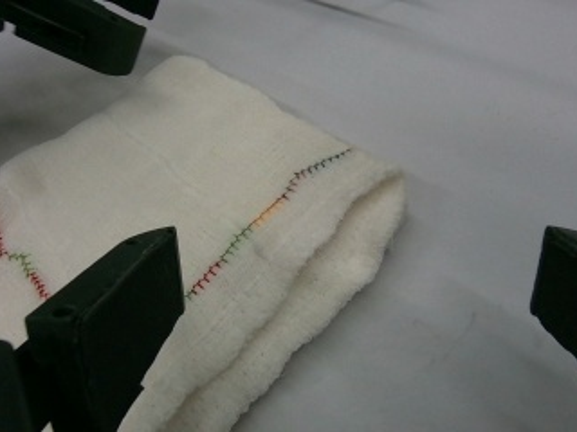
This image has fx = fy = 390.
1. Point to the towel, then give the depth in mm.
(163, 180), 156 millimeters
2. Farther one, the surface at (356, 260) or the surface at (482, 373)?
Looking at the surface at (356, 260) and the surface at (482, 373), the one further back is the surface at (356, 260).
